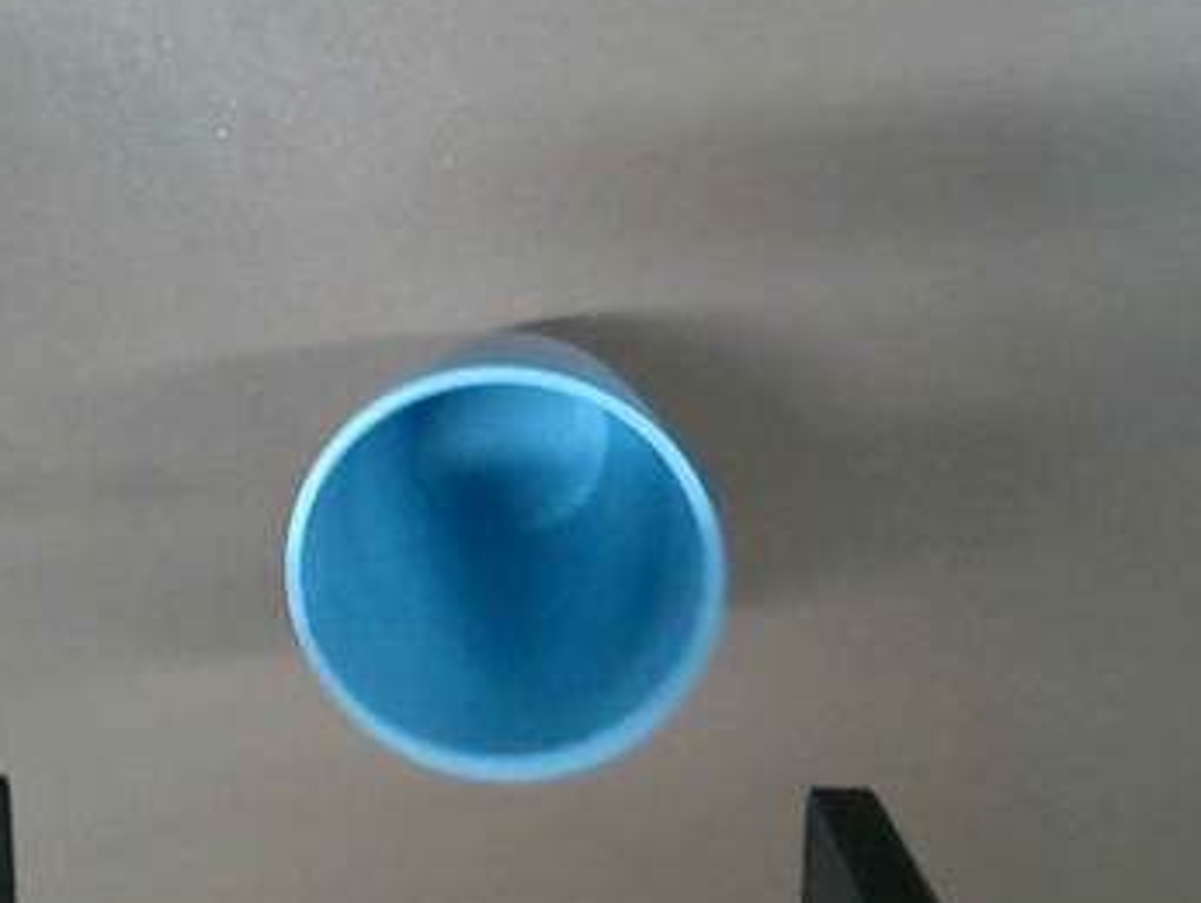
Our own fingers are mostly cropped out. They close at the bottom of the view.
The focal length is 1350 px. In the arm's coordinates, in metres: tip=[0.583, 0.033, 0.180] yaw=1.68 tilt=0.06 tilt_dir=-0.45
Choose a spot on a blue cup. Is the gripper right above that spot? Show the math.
Blue cup: at (505, 547)
Going straight down, the gripper lands at: (480, 496)
Offset right in the picture: about 0.006 m
Offset up in the picture: about -0.012 m
Picture right, in the arm's axes = (cos(yaw), sin(yaw)) = (cos(1.68), sin(1.68)) = (-0.109, 0.994)
Picture up, in the arm's axes = (-sin(yaw), cos(yaw)) = (-0.994, -0.109)
Move = offset right * picture right + offset up * picture up = 0.006 * (-0.109, 0.994) + (-0.012) * (-0.994, -0.109) = (0.011, 0.007) m
Target = tip + move = (0.583, 0.033) + (0.011, 0.007) = (0.594, 0.040) m
Distance to move = sqrt(0.011^2 + 0.007^2) = 0.013 m
Lined up (within 0.02 m)? 0.013 < 0.02, so yes
